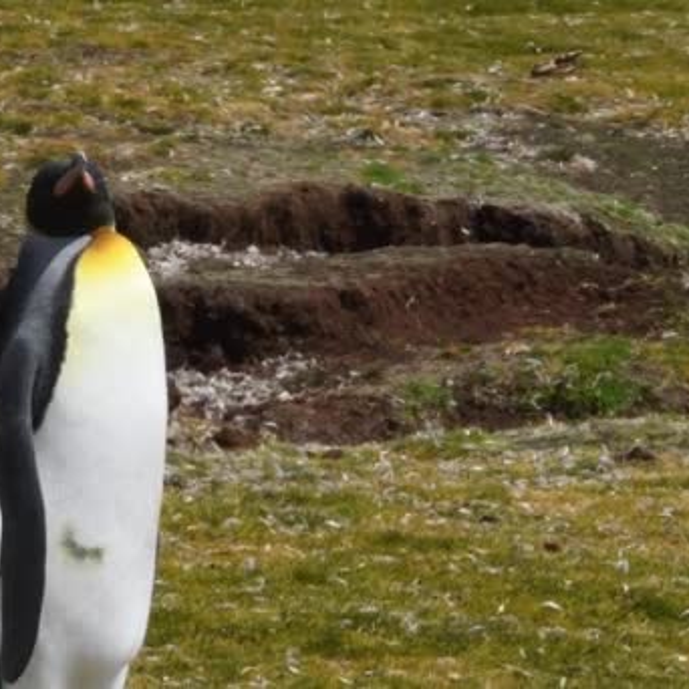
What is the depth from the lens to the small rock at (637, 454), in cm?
1910.9
